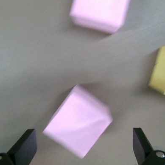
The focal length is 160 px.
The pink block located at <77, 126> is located 42 mm from the end effector's fingertips.
